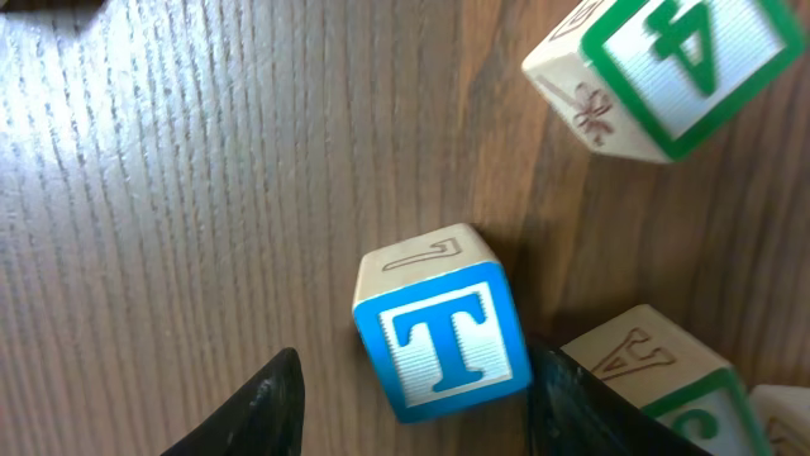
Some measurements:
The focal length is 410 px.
sideways offset the blue-edged cube at 434,308 vs gripper
Answer:
0.007 meters right.
Q: Based on the wrist camera image, which vertical direction must the end effector shift to point directly at the blue-edged cube at 434,308?
Answer:
That's a move up.
